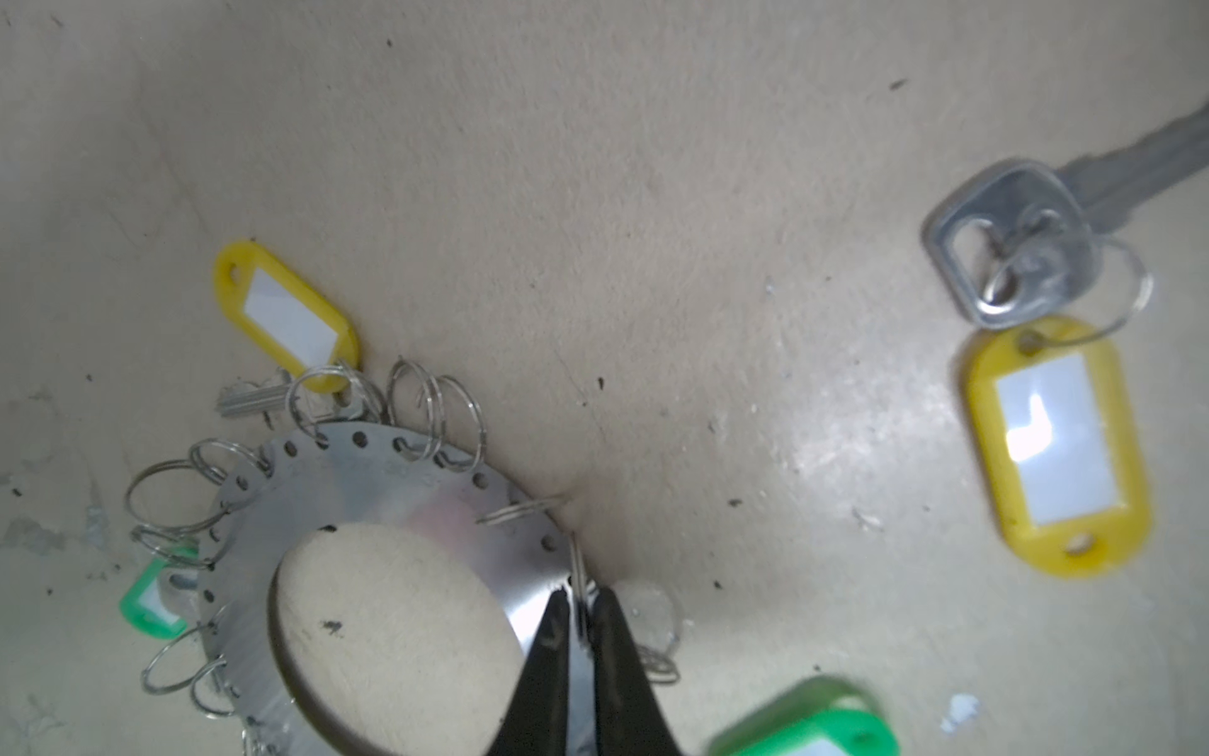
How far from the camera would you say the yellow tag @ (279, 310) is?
About 0.112m.
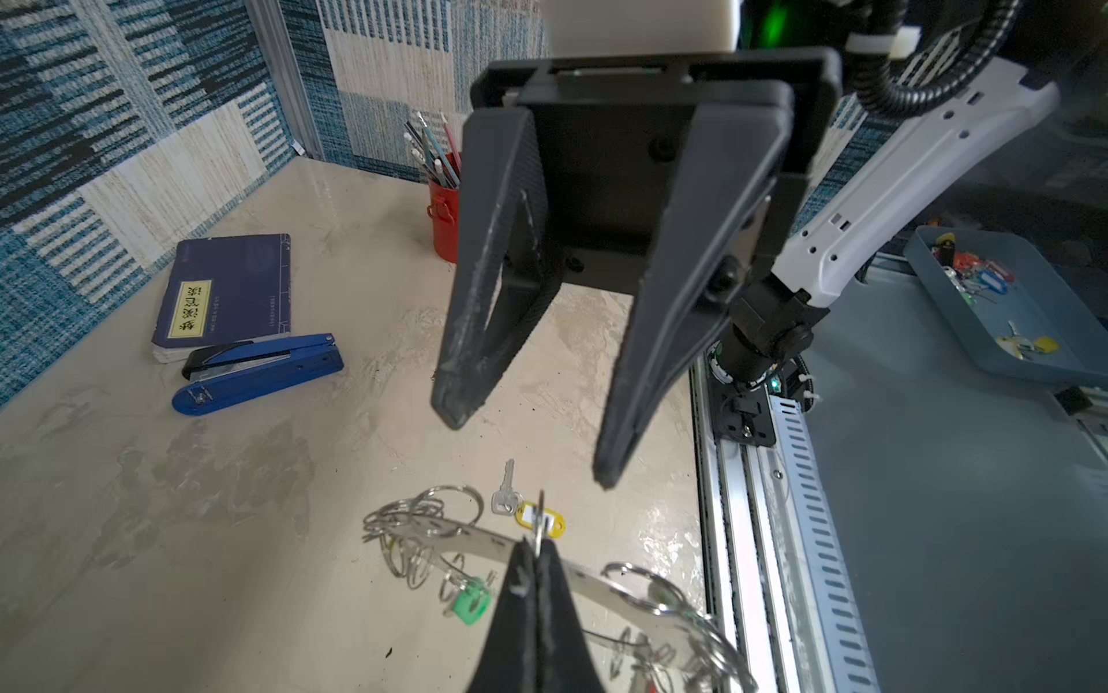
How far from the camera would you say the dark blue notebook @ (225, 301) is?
About 0.479m.
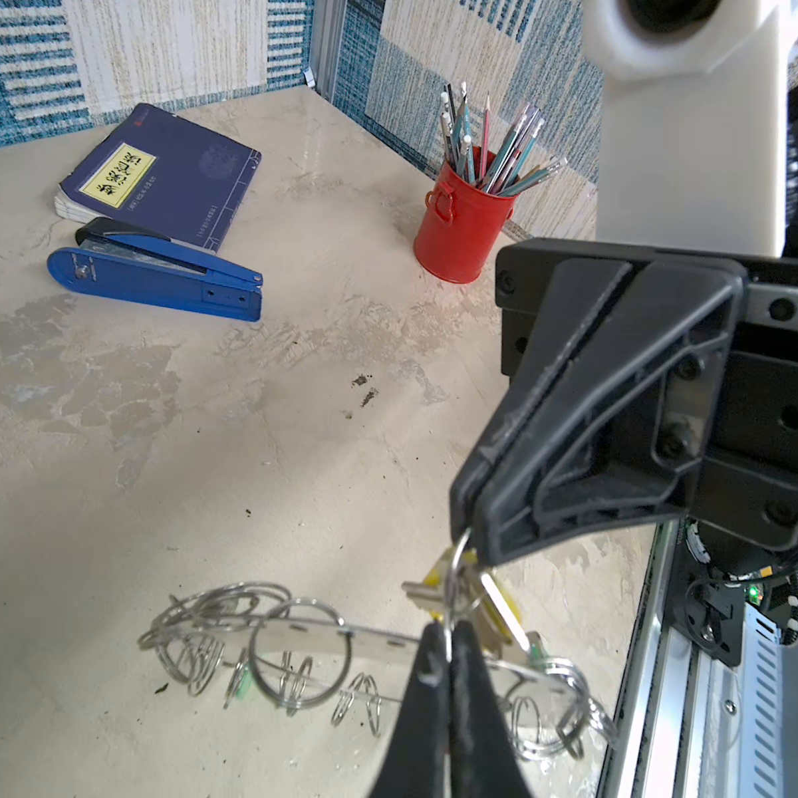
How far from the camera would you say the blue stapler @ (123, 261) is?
About 0.357m.
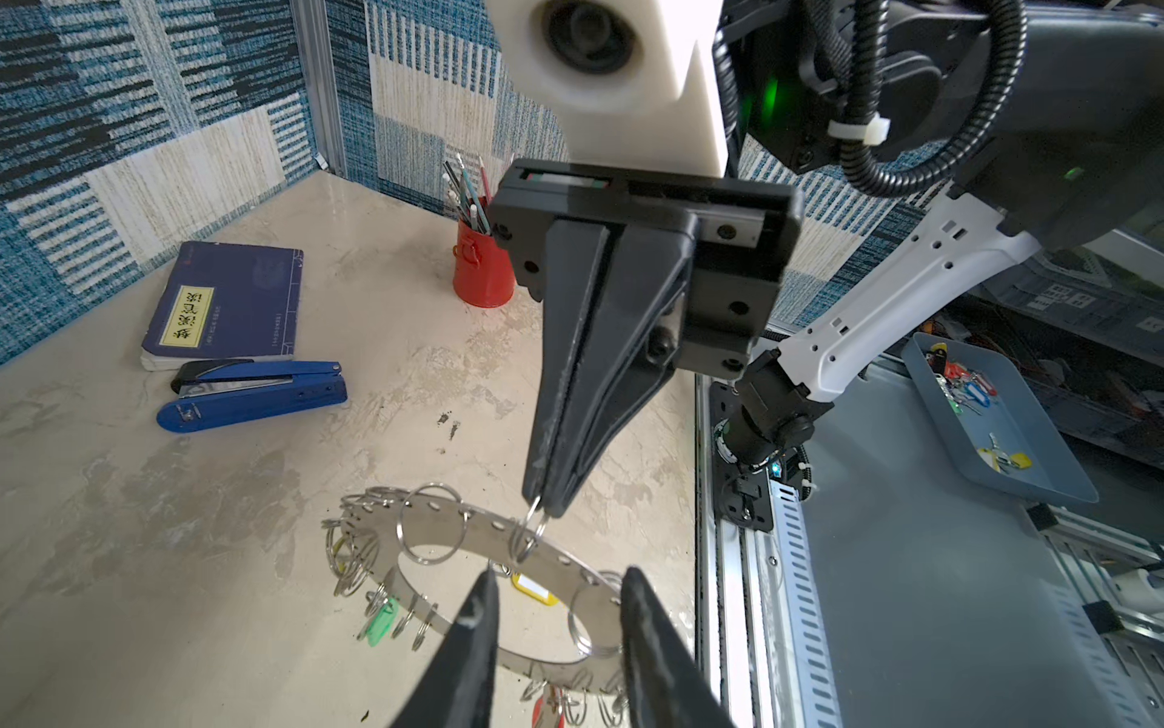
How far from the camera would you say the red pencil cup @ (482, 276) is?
About 0.569m.
